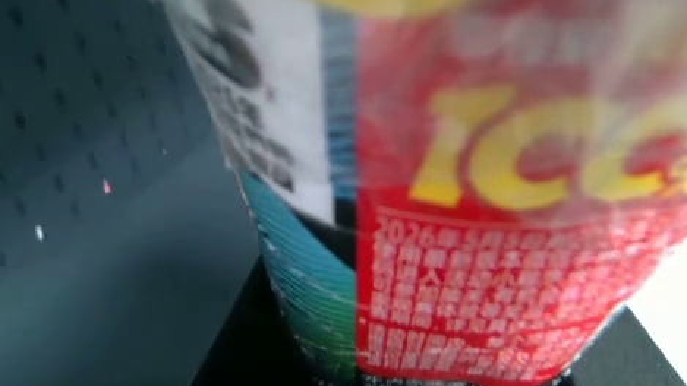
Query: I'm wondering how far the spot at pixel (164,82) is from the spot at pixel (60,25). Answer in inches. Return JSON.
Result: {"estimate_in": 3.2}
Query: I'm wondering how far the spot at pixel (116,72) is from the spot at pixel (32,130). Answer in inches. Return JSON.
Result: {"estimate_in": 2.4}
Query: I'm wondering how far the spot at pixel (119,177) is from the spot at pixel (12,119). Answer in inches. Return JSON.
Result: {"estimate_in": 3.4}
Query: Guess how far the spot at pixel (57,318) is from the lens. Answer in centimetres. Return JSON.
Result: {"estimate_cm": 29.2}
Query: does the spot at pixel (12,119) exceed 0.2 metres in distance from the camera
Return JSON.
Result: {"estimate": true}
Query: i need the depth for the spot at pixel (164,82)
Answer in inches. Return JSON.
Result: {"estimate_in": 13.7}
